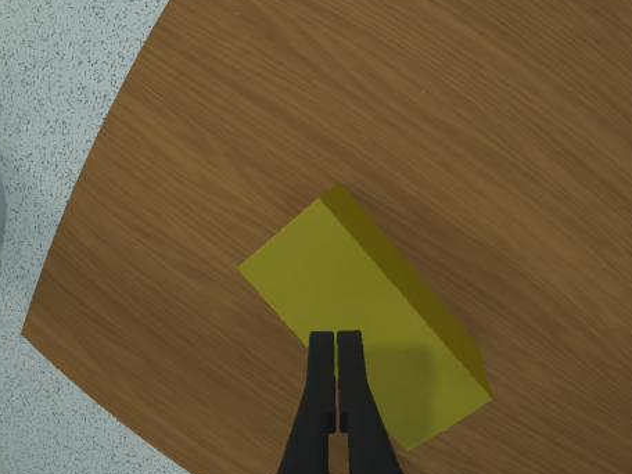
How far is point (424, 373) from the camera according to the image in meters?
0.17

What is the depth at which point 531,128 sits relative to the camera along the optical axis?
18.6 cm

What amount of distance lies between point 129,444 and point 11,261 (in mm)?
135

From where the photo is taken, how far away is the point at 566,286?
0.650ft

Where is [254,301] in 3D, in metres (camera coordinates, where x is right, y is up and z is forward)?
(-0.030, -0.031, 0.229)

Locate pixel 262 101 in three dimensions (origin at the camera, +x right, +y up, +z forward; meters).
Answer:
(-0.024, 0.060, 0.206)

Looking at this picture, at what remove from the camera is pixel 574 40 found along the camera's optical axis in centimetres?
17.3

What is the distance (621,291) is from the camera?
193 mm

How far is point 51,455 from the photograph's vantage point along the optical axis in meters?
0.29

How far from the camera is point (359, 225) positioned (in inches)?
7.19

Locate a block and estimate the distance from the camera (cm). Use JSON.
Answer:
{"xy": [380, 300], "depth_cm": 16.6}

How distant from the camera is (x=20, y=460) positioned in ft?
1.01
